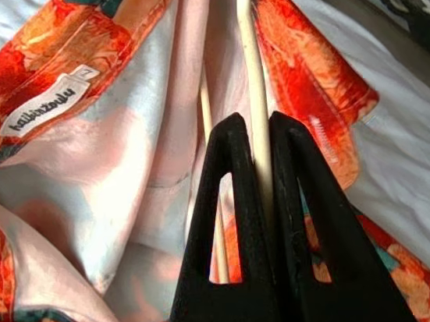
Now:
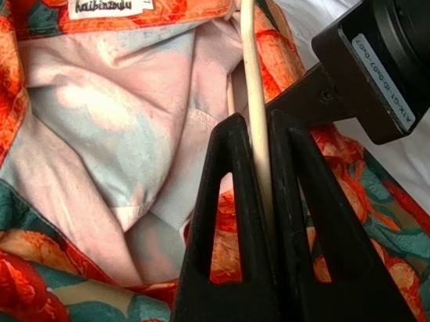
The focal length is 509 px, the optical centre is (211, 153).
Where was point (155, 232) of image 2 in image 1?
[140, 291]
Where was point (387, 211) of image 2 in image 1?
hidden
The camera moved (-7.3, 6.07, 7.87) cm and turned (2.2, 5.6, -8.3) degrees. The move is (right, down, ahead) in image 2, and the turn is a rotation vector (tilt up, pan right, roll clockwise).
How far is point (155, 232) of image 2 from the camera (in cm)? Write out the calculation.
In image 1: (140, 291)
Lens distortion: small
Corrected for the turn = (140, 291) rotated by (-2.2, -5.6, 8.3) degrees = (66, 299)
Parallax in x = 66 - 155 = -89 px
Pixels from centre = 66 - 211 = -145 px
Depth = (focal length · move right - pixels from centre · move ahead) / parallax = (509 · (-7.3) - (-145) · 7.87) / (-89) = (-3715.7 - (-1141.15)) / (-89) = -2574.55 / (-89) = 28.9 cm
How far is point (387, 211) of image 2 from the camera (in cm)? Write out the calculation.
In image 1: hidden, so can't triangulate
Depth ≈ 39.8 cm
